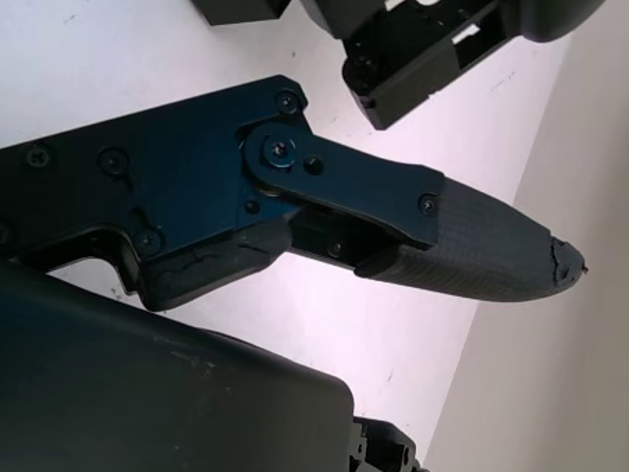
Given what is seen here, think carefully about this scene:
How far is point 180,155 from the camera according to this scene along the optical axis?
8.2 centimetres

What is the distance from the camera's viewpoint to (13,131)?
174 mm

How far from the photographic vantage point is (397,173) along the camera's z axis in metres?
0.093

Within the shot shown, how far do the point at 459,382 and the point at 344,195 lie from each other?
1.467 ft

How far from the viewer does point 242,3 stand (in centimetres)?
20.8

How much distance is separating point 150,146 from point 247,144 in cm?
1.4

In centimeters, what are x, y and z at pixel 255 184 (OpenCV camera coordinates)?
(-0.9, -0.8, 8.5)

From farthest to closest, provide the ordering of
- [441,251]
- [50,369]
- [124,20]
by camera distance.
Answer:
[124,20], [441,251], [50,369]

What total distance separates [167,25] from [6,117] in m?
0.073

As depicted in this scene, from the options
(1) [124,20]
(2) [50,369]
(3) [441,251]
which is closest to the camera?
(2) [50,369]

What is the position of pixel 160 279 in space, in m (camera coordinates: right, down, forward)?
(-0.022, 0.006, 0.079)

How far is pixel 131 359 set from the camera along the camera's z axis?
0.064 meters

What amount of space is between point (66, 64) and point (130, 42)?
0.027 meters

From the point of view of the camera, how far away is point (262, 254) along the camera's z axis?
0.287 feet

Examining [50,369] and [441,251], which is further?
[441,251]

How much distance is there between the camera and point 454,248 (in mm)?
95

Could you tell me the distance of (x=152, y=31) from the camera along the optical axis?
20.8cm

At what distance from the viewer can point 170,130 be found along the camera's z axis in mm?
82

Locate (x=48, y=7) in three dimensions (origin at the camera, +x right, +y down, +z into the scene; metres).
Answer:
(-0.086, -0.074, 0.177)
